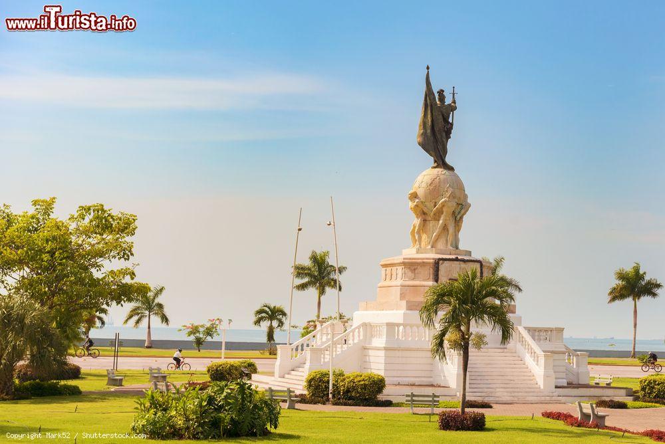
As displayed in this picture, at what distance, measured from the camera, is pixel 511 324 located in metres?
26.2

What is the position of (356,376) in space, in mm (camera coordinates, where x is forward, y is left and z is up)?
(30641, -878, -5594)

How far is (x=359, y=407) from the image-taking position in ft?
96.6

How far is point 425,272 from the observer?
40.4 m

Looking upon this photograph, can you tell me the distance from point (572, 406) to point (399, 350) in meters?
7.19

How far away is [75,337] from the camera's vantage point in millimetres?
38969

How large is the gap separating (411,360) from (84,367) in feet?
74.3

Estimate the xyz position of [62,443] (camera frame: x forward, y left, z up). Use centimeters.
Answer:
(1916, 611, -500)

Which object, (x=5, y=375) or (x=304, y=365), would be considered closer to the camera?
(x=5, y=375)

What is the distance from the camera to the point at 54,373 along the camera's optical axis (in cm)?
3234

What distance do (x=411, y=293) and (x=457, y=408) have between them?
10.9m

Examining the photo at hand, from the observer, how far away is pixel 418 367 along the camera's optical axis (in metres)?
34.8

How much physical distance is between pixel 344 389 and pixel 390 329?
5.43m

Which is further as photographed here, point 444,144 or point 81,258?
point 444,144

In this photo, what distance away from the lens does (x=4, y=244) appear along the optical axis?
3516cm

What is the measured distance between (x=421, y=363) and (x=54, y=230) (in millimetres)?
16243

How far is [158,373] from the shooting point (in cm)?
3706

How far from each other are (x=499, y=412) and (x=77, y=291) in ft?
57.7

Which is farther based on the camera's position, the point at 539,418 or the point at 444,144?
the point at 444,144

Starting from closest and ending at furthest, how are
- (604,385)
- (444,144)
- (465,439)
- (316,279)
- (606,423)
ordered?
(465,439), (606,423), (604,385), (444,144), (316,279)

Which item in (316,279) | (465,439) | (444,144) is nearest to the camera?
(465,439)

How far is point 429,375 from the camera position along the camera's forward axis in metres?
34.7

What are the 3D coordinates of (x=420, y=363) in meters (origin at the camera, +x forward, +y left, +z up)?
(34.88, -3.63, -5.85)
